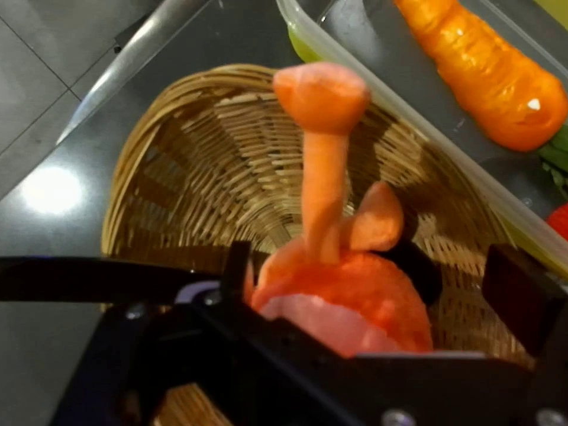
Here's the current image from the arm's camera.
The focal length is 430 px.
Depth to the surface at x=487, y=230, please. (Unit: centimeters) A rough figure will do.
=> 18 centimeters
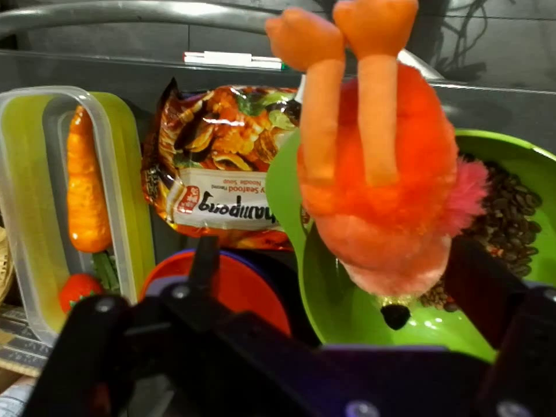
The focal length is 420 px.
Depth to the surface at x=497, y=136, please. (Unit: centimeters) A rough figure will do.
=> 24 centimeters
